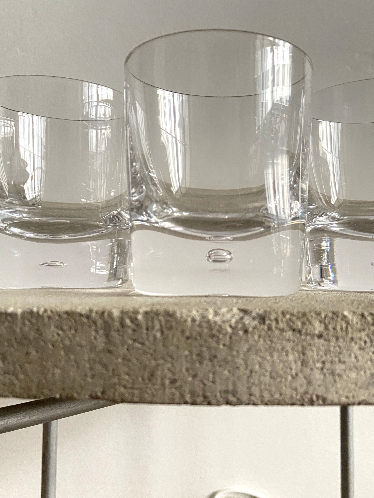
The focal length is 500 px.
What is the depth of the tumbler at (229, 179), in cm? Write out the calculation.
Opposite edges: (217, 29), (217, 294)
Real size ≈ 11.8 cm
Size in pixels = 294 − 29 = 265 px
Distance from the camera = focal length × real size / size in pixels = 500 × 11.8 / 265 = 22.3 cm
